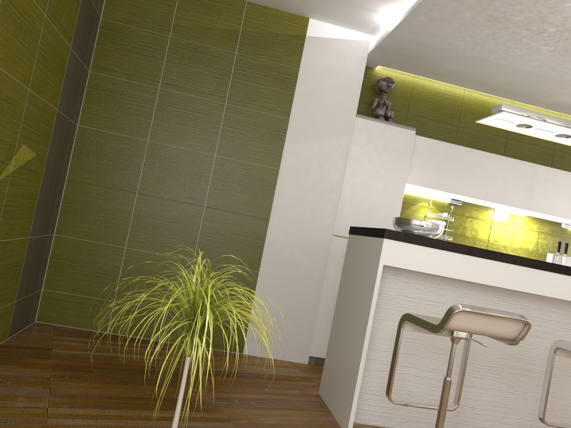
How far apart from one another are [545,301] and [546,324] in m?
0.14

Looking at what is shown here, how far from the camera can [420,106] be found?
15.3 feet

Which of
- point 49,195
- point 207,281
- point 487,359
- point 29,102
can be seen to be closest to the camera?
point 207,281

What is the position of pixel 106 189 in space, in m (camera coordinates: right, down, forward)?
(-1.35, -0.18, 3.74)

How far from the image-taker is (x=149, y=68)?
380 cm

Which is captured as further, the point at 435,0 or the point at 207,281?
the point at 435,0

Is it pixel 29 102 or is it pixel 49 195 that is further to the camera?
pixel 49 195

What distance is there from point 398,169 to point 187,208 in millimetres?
1764

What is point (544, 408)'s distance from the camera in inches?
101

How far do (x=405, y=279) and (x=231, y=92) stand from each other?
2.01 meters

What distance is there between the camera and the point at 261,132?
3940 mm

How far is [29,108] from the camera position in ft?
8.99

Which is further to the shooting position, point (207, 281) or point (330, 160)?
point (330, 160)

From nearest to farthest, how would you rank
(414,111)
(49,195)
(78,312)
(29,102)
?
(29,102)
(49,195)
(78,312)
(414,111)

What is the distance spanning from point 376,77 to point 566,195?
2.06 m

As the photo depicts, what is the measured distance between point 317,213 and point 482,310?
2.06 meters

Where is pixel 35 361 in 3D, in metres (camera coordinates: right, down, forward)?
(-1.43, 0.85, 2.84)

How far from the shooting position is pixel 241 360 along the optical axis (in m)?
3.71

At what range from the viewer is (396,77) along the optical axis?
182 inches

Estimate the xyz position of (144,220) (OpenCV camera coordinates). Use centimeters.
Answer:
(-108, 5, 379)

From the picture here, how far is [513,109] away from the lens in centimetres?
314

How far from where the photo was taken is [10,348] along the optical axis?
9.77ft

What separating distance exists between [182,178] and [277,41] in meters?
1.34
